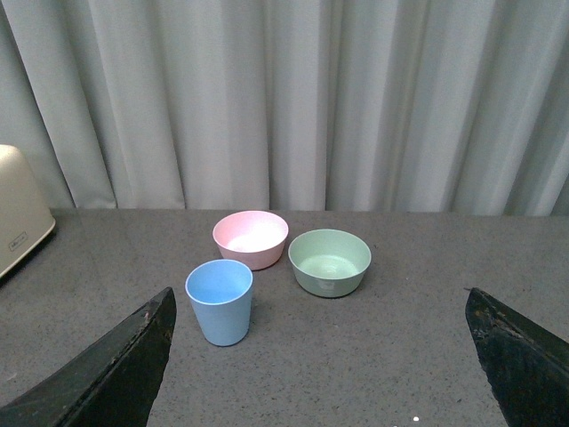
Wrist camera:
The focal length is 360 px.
What's the camera depth reading for the point at (103, 132)? -> 0.654 m
Farther one, the point at (327, 198) or the point at (337, 411)? -> the point at (327, 198)
In this picture, how far from the camera is the point at (286, 404)? -> 0.364 m
Report the depth value at the point at (208, 388). -> 0.379 m
Looking at this photo, is the point at (139, 162) or the point at (281, 386) farther from where the picture was taken? -> the point at (139, 162)
Report the point-to-point distance between the point at (103, 132) and the point at (327, 198). -> 0.450 m
Compute the norm of the vector from the point at (337, 411) to the point at (139, 162). -> 0.533 m
